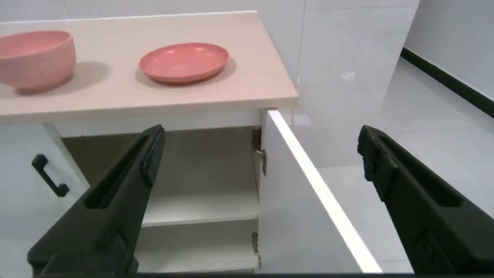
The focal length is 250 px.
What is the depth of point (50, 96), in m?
0.415
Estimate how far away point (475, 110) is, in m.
1.524
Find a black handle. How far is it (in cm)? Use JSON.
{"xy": [40, 161], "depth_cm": 44.2}
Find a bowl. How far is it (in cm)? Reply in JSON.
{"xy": [36, 52], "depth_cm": 37.9}
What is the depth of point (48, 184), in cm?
47.1
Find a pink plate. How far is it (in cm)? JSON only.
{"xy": [184, 62], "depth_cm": 49.6}
